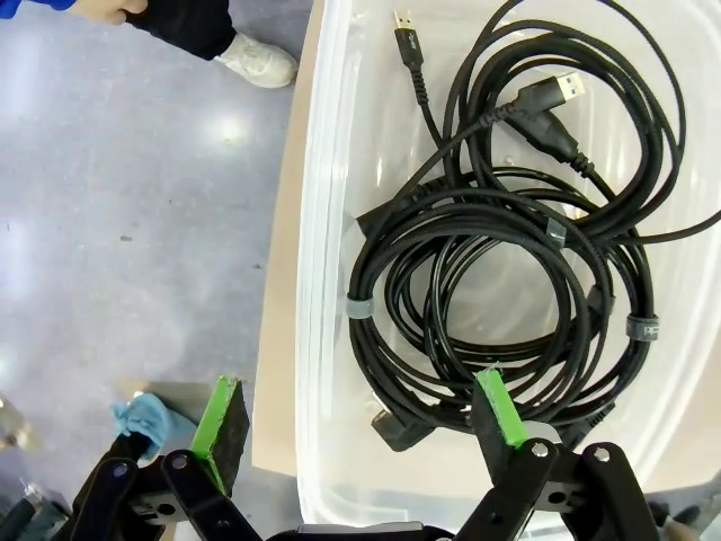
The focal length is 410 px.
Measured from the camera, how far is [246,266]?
1189mm

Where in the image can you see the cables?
(508, 272)

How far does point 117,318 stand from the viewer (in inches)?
50.14

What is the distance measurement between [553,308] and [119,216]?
1.290 meters

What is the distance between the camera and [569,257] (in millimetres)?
248

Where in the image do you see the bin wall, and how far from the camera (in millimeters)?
(320,283), 159 millimeters

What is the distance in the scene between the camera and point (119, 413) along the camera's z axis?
1219mm

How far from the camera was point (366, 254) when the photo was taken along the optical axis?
0.719 ft

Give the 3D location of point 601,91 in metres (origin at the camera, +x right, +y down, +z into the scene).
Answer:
(0.161, -0.123, 0.219)

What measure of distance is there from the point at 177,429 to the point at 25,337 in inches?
32.69

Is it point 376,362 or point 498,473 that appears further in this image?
point 376,362

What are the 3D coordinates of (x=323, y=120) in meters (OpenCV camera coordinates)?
(-0.013, -0.057, 0.140)

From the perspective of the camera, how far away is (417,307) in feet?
0.855

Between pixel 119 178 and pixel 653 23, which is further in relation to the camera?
pixel 119 178

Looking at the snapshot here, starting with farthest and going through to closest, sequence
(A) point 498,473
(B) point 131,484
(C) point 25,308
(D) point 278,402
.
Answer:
(C) point 25,308
(D) point 278,402
(A) point 498,473
(B) point 131,484

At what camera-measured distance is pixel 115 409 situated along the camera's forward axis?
1222 mm

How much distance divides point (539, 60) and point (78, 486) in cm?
241.8

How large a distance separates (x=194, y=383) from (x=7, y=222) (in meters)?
1.012

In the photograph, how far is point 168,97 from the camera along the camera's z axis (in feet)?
3.388
